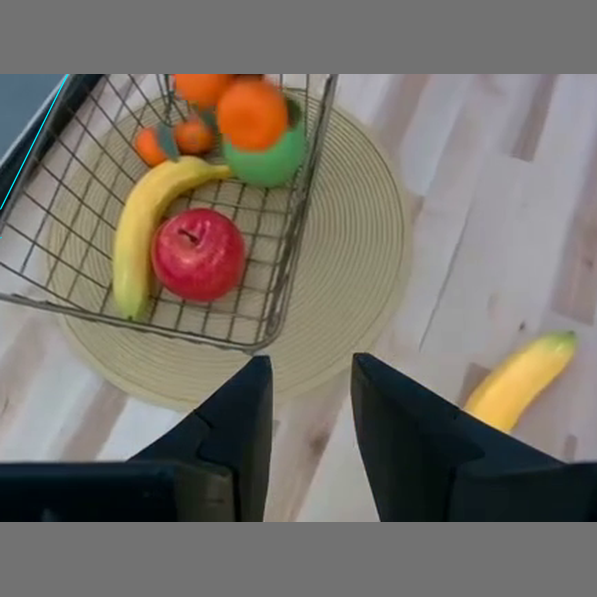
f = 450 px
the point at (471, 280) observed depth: 43.3 cm
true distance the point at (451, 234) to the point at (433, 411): 40.2 cm
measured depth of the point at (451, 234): 44.9 cm
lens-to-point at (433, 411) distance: 7.6 cm
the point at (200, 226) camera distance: 37.0 cm
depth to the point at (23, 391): 39.3 cm
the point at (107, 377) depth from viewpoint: 39.6 cm
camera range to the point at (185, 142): 44.7 cm
